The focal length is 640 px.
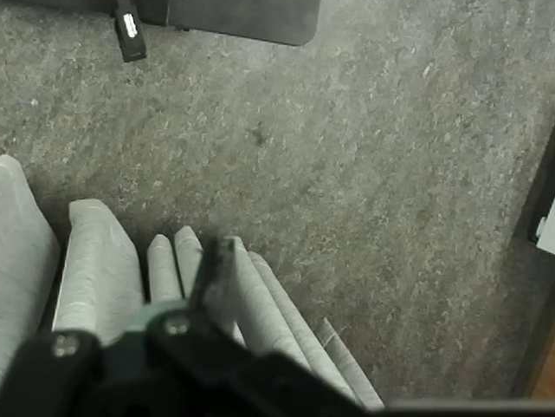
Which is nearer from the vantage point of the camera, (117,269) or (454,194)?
(117,269)

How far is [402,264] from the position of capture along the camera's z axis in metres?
1.768

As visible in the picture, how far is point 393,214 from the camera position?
172.5cm

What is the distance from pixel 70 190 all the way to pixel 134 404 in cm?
145.9

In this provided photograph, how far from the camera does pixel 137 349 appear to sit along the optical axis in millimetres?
117

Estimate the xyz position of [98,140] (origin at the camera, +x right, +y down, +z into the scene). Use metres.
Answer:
(-0.420, -0.161, 1.485)

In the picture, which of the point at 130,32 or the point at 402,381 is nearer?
the point at 130,32

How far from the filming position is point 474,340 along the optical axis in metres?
1.885

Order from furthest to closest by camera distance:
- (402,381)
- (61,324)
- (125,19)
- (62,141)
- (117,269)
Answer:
1. (402,381)
2. (62,141)
3. (117,269)
4. (61,324)
5. (125,19)

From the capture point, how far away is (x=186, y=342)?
112 mm

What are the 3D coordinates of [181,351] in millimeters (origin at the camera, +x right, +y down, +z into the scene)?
(-16, 24, 109)

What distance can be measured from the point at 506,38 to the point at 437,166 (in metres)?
0.385

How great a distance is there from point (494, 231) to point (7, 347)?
1.373 meters

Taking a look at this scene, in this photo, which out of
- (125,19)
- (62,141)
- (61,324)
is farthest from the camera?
(62,141)

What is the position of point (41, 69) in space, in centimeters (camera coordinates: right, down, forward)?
(-53.1, -31.4, 142.3)

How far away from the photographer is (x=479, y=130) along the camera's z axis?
1726 mm

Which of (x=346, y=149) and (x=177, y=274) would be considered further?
(x=346, y=149)

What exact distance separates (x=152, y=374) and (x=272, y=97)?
1480mm

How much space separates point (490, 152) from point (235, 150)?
71.7cm

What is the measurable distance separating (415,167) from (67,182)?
0.891 metres

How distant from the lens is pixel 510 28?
166.9 cm

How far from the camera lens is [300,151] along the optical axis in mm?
1615

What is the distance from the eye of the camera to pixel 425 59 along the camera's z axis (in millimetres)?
1633
